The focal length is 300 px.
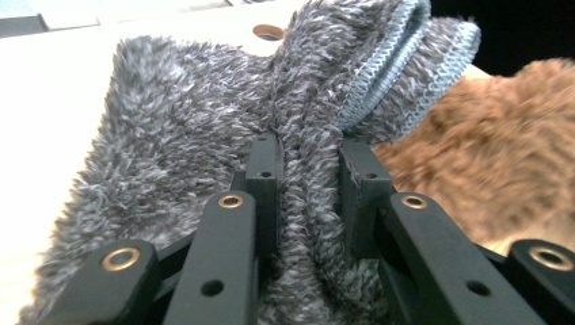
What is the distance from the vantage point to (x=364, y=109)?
0.327ft

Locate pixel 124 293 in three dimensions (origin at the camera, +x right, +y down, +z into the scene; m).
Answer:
(-0.028, 0.023, 0.051)

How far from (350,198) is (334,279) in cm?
2.5

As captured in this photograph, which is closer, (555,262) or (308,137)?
(555,262)

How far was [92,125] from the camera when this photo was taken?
0.25m

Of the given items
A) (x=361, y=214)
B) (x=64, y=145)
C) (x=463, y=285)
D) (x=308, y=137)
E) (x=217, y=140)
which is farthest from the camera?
(x=64, y=145)

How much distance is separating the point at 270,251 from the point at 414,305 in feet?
0.13

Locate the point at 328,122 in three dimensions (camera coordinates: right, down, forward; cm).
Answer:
(1.4, -1.3, 9.9)

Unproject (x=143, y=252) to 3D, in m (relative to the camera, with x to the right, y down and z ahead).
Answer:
(-0.030, 0.019, 0.060)

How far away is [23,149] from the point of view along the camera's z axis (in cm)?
22.6

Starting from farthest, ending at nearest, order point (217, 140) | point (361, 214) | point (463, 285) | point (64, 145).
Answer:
1. point (64, 145)
2. point (217, 140)
3. point (361, 214)
4. point (463, 285)

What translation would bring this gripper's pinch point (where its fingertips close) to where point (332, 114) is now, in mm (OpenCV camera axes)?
(10, -11, -10)

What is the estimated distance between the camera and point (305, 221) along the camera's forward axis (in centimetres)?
9.4

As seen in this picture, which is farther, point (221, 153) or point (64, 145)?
point (64, 145)

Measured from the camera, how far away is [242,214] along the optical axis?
0.07 metres

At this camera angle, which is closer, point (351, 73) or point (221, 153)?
point (351, 73)

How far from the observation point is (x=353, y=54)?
0.10 metres

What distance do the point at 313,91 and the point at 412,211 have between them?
2.13 inches

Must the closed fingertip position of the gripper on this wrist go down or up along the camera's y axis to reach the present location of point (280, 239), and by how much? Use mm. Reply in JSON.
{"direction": "down", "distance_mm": 28}

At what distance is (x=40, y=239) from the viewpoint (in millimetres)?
187

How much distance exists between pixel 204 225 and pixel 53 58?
341 millimetres

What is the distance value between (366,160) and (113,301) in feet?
0.23

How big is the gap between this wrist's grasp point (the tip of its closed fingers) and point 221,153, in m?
0.04

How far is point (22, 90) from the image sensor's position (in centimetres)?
26.5

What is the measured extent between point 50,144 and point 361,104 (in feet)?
0.83

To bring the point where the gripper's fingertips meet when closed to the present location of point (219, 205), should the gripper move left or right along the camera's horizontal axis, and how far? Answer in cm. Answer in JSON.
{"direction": "left", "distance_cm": 2.2}

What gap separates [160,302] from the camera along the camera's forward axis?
2.35 inches
